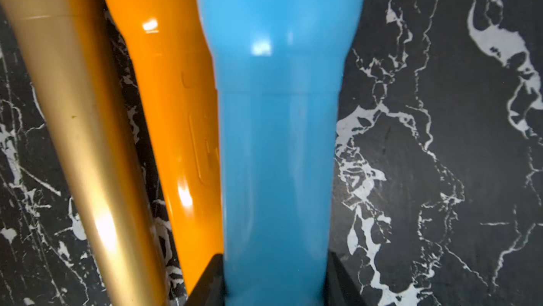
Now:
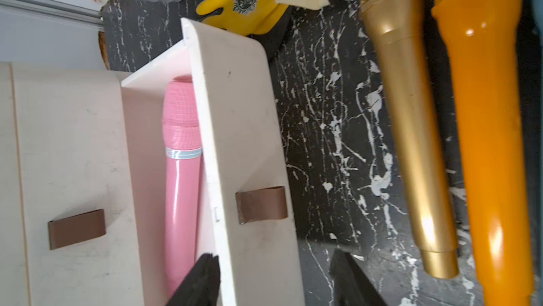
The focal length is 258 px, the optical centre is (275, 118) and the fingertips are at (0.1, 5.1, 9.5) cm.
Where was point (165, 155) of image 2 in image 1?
out of view
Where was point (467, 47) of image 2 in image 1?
[146, 46]
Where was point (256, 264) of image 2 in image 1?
out of view
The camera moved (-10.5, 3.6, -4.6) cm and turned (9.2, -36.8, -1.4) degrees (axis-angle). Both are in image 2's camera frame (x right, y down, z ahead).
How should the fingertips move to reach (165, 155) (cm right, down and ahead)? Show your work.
Same point in image 1: out of view, so can't triangulate
Depth: about 28.6 cm
Right of the camera: about -12.2 cm
Down from the camera: about 3.7 cm
Offset = (right, down, depth) - fingertips = (-12.2, 3.7, 28.6) - (0.1, 5.1, 9.5) = (-12.3, -1.4, 19.1) cm
Between the fingers? no
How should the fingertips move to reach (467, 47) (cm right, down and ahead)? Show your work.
Same point in image 1: (146, 46)
Lens distortion: small
Without the rotation = (146, 46) rotated by (-9.2, 36.8, 1.4) degrees = (324, 94)
Shift in x = 324 - 467 = -143 px
Pixels from centre = 324 - 275 = 49 px
Depth = (focal length * move right - pixels from centre * move ahead) / shift = (258 * (-10.5) - 49 * (-4.6)) / (-143) = (-2709 - (-225.4)) / (-143) = -2483.6 / (-143) = 17.4 cm
Right of the camera: about 13.0 cm
Down from the camera: about -4.5 cm
Offset = (right, down, depth) - fingertips = (13.0, -4.5, 17.4) - (0.1, 5.1, 9.5) = (12.9, -9.6, 7.9) cm
Between the fingers? no
